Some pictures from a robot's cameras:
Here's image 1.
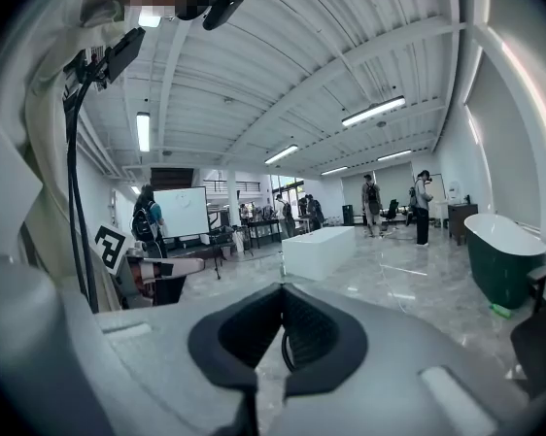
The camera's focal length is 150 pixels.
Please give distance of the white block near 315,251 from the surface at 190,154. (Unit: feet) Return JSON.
{"result_ft": 13}
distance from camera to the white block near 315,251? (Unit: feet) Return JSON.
{"result_ft": 6}
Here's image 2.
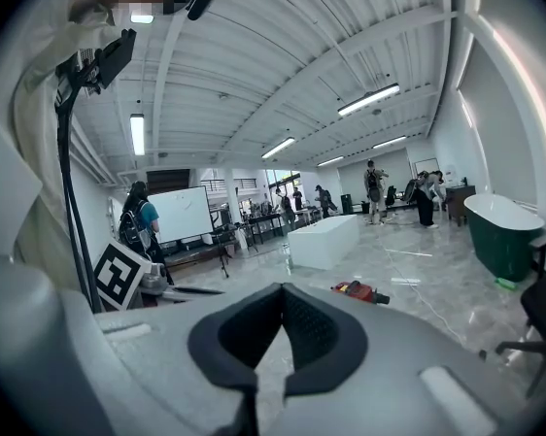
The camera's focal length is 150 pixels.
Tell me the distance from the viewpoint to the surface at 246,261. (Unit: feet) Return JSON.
{"result_ft": 10}
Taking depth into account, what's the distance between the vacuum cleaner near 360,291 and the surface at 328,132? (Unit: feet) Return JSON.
{"result_ft": 13}
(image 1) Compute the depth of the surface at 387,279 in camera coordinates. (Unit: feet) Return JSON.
{"result_ft": 5}
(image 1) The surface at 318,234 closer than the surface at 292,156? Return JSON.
{"result": true}
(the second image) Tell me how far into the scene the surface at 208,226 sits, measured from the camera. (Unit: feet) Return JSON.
{"result_ft": 9}
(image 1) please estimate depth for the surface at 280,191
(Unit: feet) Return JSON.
{"result_ft": 18}
